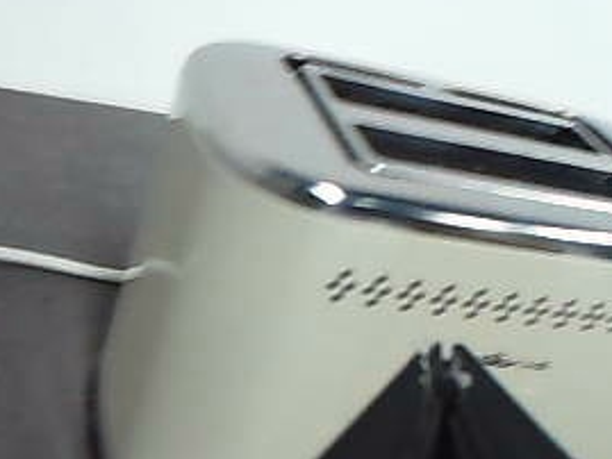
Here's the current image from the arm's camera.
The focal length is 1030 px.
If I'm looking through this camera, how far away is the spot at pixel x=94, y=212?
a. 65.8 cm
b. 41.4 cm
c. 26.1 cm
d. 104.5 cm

a

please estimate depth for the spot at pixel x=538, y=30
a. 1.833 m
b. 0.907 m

b

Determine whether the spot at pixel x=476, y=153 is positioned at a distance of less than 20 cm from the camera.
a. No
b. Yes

a

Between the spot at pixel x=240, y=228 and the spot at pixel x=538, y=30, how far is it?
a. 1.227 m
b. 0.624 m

b

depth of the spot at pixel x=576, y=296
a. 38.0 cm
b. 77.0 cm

a

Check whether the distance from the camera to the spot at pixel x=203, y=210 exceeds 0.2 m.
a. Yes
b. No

a

